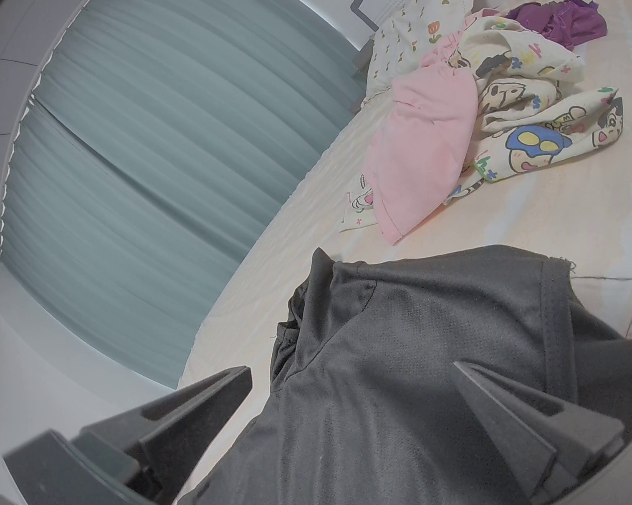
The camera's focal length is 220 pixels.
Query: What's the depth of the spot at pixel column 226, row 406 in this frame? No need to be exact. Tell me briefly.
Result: Looks like 7 centimeters.
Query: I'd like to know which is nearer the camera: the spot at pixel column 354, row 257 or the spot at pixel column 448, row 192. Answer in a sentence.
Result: The spot at pixel column 448, row 192 is nearer.
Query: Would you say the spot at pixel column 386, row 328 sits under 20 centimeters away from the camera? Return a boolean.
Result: true
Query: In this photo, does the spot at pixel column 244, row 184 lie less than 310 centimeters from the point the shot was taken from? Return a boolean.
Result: true
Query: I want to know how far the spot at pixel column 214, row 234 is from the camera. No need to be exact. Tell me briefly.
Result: Depth: 141 centimeters.
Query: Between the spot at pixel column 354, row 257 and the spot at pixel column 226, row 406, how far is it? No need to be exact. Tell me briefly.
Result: About 19 centimeters apart.
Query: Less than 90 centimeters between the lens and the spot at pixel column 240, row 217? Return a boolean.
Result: false
